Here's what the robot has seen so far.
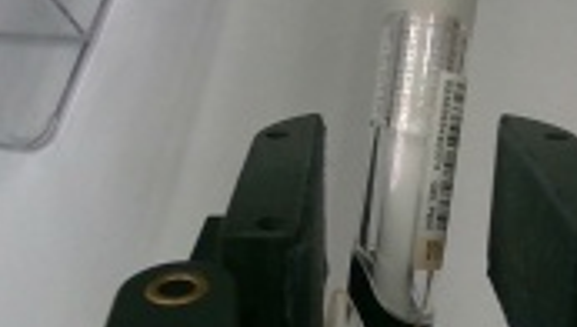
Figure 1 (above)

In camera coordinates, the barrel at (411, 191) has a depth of 9 cm.
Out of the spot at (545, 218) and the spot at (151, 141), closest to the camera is the spot at (545, 218).
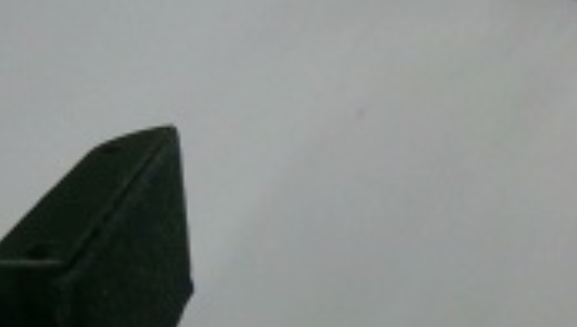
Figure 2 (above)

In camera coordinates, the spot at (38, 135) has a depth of 30 cm.
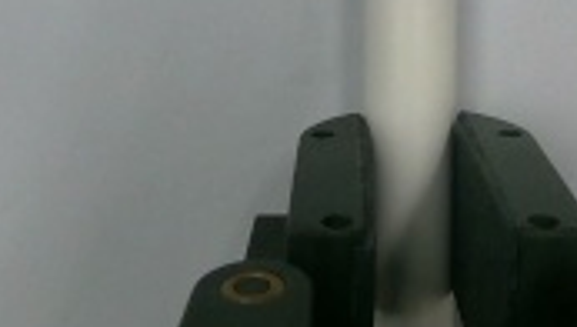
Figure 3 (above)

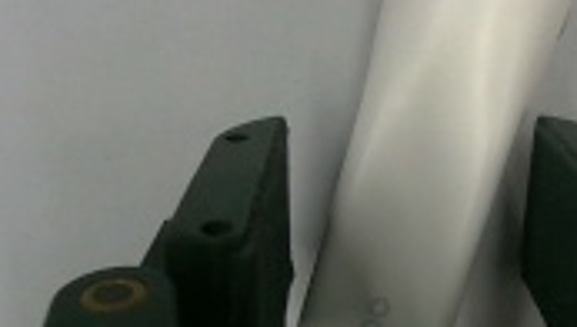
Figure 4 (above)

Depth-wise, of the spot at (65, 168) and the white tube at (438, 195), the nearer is the white tube at (438, 195).
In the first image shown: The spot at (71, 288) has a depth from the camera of 22 cm.
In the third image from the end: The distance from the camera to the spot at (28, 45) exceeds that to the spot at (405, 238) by 9 cm.
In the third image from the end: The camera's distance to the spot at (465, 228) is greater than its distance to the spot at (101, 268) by 15 cm.
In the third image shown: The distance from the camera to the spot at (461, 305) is 9 cm.
